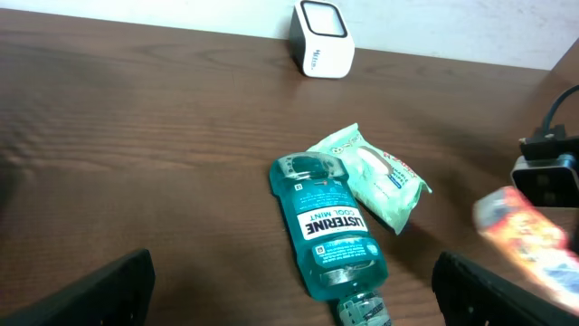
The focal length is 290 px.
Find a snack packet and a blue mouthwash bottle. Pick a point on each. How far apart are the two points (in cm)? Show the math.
Snack packet: at (386, 186), depth ≈ 28.7 cm
Blue mouthwash bottle: at (338, 254), depth ≈ 21.3 cm
Gap in the image plane ≈ 7.3 cm
Depth gap = 28.7 - 21.3 = 7.4 cm
Distance = √(gap in the image plane² + depth gap²) = √(7.3² + 7.4²) = 10.4 cm
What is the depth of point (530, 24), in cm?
71.7
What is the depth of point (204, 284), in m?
0.216
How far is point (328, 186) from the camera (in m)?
0.262
